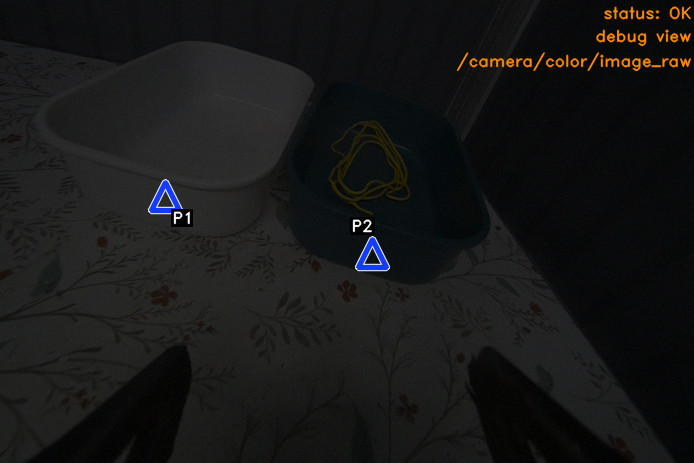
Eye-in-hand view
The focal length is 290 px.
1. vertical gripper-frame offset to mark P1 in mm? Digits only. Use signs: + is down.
-2
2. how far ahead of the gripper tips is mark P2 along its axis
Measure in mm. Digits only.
111
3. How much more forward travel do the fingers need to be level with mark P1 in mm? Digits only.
111
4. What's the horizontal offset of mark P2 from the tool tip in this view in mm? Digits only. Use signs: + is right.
32
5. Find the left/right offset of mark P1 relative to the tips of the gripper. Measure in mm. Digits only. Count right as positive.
-107
